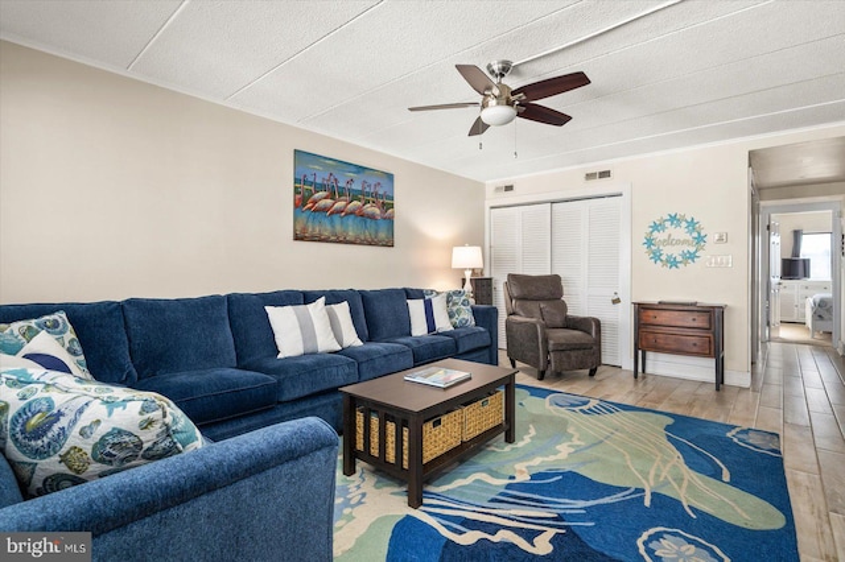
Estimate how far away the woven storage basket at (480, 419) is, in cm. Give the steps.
Opposite edges: (502, 391), (463, 441)
Physical span ≈ 38.8 cm
Span in pixels = √((502 - 463)² + (441 - 391)²) = 63 px
Focal length ≈ 420 px
Depth = focal length · physical span / span in pixels = 420 · 38.8 / 63 = 258.7 cm
